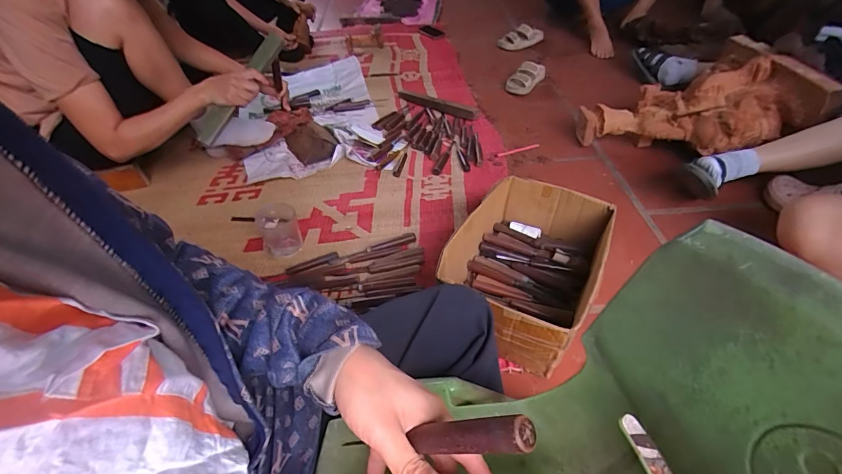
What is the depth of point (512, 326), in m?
0.65
